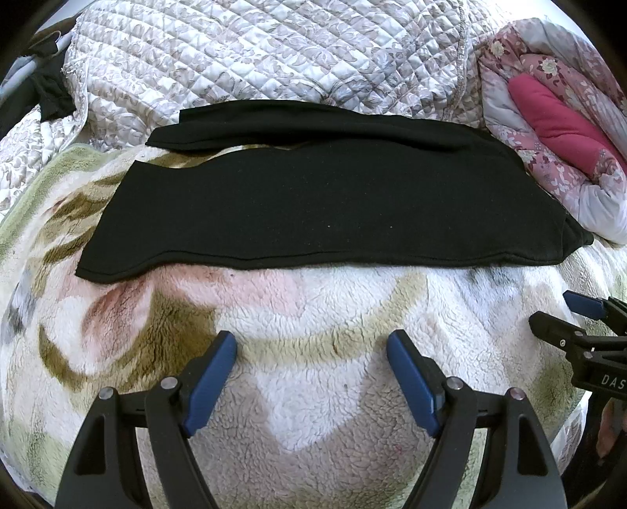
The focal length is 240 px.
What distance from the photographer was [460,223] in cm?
16.1

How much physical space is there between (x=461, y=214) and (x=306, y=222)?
0.129m

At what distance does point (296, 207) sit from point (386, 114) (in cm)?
35.9

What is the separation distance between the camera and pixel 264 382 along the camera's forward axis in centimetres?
10.0

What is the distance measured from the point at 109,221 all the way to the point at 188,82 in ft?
0.953

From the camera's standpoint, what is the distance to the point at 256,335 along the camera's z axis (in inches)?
4.52

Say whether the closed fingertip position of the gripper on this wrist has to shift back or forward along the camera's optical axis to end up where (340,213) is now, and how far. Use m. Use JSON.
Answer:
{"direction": "forward", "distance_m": 0.034}

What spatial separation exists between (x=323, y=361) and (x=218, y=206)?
5.38 inches

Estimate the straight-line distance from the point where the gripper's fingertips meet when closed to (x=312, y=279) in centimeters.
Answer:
2.9

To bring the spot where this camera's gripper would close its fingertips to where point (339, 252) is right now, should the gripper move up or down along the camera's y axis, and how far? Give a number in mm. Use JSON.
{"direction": "up", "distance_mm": 44}

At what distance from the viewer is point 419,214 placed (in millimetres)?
164

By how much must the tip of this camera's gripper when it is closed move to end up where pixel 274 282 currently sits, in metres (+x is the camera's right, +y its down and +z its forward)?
(-0.020, -0.027, 0.004)

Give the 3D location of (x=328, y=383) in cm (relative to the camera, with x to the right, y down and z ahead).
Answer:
(0.8, 5.2, 10.0)

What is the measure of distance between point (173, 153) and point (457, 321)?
0.343 metres

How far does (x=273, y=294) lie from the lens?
0.426 feet

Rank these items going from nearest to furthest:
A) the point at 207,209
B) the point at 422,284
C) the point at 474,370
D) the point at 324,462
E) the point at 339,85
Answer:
1. the point at 324,462
2. the point at 474,370
3. the point at 422,284
4. the point at 207,209
5. the point at 339,85

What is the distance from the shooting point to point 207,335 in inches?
4.45

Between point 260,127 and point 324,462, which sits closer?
point 324,462

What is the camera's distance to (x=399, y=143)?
248mm

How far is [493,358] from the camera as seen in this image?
3.99 inches

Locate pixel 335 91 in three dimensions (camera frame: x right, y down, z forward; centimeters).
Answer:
(4.3, -30.3, 32.7)

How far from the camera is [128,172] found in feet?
0.662

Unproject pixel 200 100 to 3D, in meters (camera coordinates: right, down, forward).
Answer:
(-0.187, -0.285, 0.302)

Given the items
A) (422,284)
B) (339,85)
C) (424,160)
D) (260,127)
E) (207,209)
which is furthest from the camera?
(339,85)

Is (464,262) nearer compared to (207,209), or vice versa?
(464,262)

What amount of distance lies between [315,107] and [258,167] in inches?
8.48

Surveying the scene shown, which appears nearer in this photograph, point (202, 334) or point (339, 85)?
point (202, 334)
